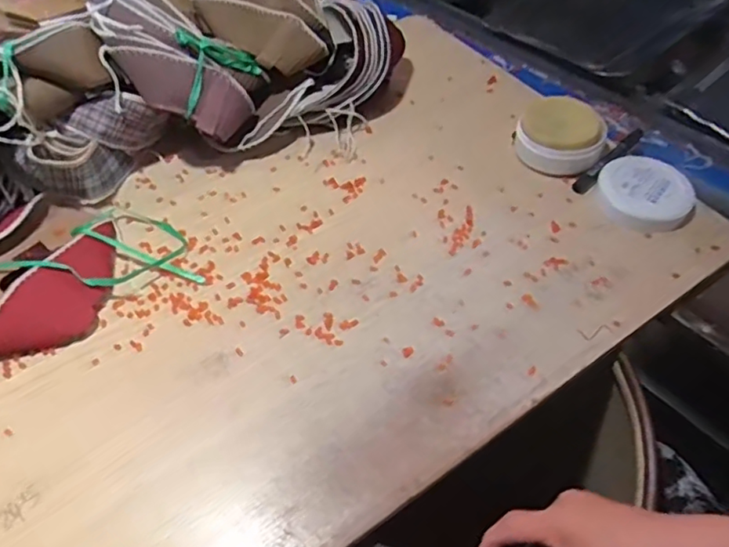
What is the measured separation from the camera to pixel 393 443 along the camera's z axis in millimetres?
504

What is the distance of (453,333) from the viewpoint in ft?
1.858

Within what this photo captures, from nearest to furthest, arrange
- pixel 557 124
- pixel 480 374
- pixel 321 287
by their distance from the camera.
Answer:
pixel 480 374 < pixel 321 287 < pixel 557 124

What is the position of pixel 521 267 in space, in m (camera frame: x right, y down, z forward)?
(0.167, -0.006, 0.611)

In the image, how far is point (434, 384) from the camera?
21.17 inches

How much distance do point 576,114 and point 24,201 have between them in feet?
2.105

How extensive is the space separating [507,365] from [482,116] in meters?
0.385

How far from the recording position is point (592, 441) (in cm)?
73.4

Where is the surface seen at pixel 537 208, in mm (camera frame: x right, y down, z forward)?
(199, -75, 662)

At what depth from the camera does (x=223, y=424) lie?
1.698 ft

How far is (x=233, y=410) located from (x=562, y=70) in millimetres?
685

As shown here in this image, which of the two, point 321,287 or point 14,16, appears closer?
point 321,287

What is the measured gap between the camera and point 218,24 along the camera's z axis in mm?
722

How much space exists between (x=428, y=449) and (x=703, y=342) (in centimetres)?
32.5

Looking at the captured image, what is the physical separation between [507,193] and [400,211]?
13.0cm

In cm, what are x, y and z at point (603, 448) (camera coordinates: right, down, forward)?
(30.3, 22.3, 73.3)

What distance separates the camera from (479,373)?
0.545m

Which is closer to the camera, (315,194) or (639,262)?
(639,262)

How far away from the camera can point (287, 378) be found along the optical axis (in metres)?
0.541

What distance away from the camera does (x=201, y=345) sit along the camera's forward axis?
1.850 feet

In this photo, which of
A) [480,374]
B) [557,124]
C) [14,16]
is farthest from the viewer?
[14,16]

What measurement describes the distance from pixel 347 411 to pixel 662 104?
0.609 meters

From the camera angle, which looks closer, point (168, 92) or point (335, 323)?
point (335, 323)
